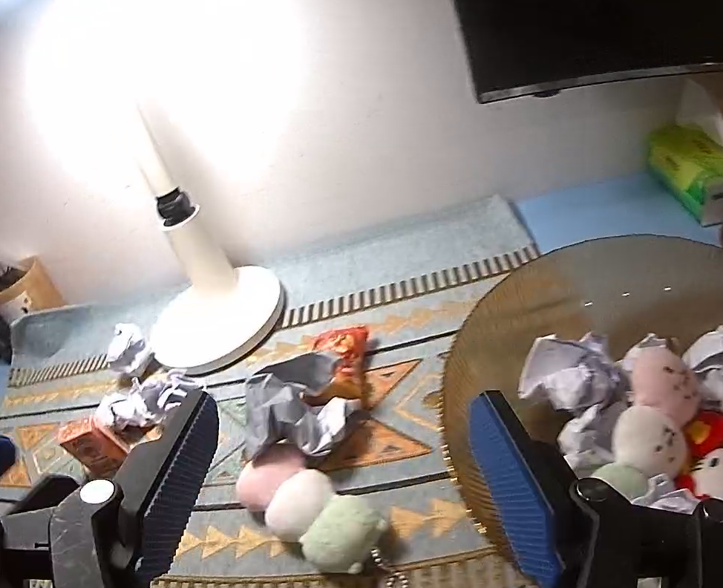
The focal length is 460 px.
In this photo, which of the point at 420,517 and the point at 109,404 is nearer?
the point at 420,517

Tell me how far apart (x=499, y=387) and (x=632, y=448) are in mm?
93

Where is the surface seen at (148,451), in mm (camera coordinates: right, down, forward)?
(-46, 35, 87)

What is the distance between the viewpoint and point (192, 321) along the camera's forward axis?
0.466 m

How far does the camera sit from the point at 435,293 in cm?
42.1

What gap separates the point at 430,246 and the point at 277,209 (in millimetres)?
176

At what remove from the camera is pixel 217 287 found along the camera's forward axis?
0.481 meters

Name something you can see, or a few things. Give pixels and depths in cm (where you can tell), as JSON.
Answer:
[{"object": "grey crumpled paper", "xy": [291, 407], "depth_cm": 28.7}, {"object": "red snack packet", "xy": [343, 347]}, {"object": "amber glass bowl", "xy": [558, 273]}, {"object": "pen holder", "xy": [24, 285], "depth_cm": 48.6}]

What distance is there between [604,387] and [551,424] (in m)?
0.051

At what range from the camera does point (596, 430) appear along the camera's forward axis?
21.3 cm

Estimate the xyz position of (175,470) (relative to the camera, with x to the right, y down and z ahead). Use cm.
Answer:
(-3.8, 3.7, 8.5)

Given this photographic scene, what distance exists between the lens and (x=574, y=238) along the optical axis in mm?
420

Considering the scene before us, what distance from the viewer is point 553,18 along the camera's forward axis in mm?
290

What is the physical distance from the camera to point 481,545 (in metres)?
0.232

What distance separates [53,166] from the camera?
461mm

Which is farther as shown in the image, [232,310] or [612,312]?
[232,310]

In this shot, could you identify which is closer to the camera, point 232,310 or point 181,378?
point 181,378

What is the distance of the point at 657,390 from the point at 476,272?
239mm
